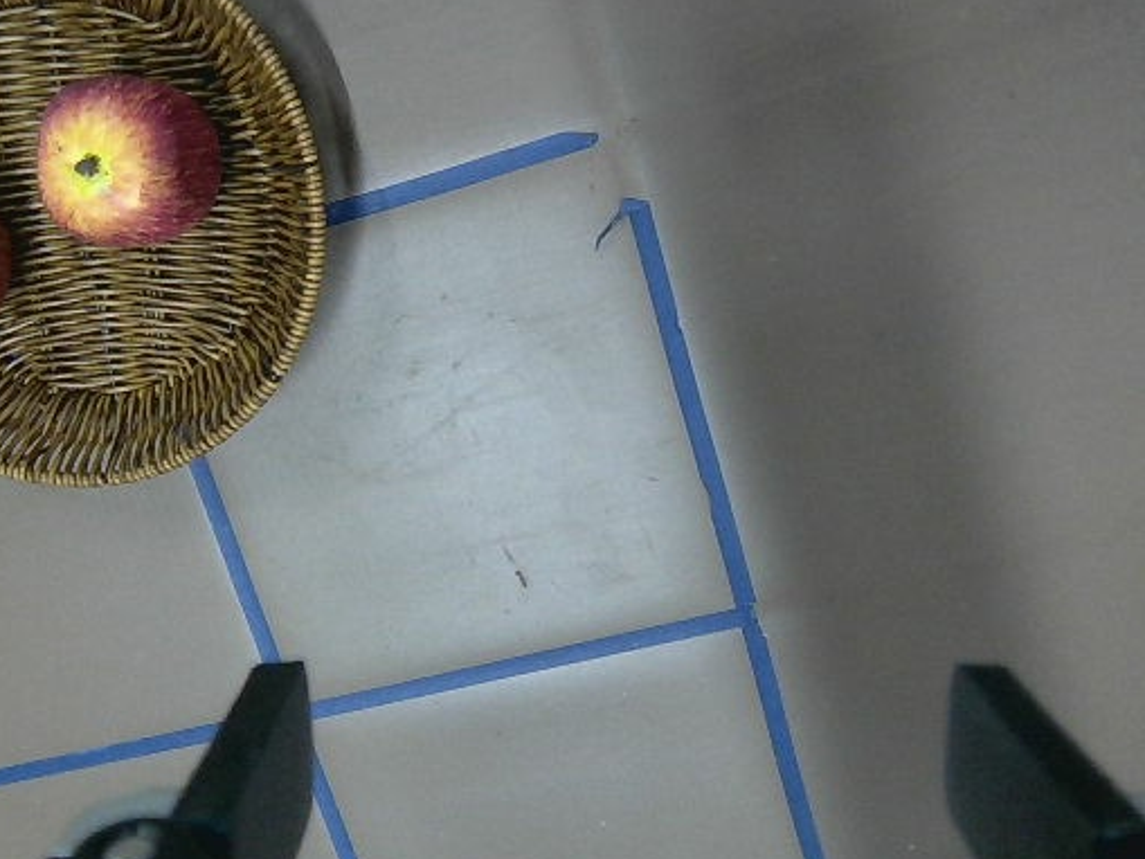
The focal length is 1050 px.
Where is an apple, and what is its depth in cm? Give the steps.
Position in the image: (127, 160)
Endpoints: (39, 160), (219, 160)
Apparent span = 219 - 39 = 180 px
True span ~ 6.9 cm
Distance from the camera = focal length * true span / apparent span = 1050 * 6.9 / 180 = 40.2 cm
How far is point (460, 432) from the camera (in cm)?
49.1
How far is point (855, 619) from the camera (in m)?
0.49
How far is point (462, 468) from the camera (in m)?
0.49
